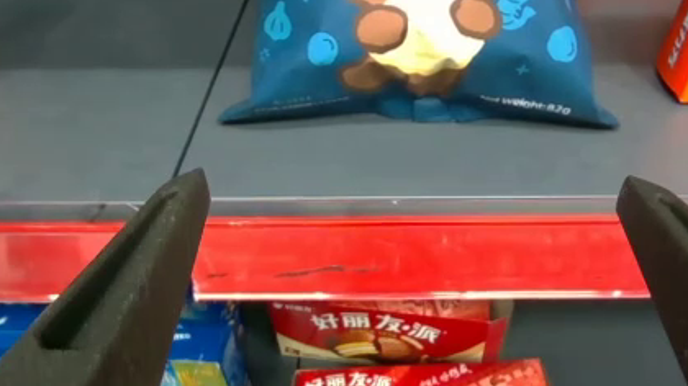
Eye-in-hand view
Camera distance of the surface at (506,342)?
62.7 cm
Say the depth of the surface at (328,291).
25.8 cm
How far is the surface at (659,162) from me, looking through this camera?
25.1 cm
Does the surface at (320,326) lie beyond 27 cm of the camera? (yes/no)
Yes
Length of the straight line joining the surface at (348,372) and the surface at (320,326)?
8.5 cm
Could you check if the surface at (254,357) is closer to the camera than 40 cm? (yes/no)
No
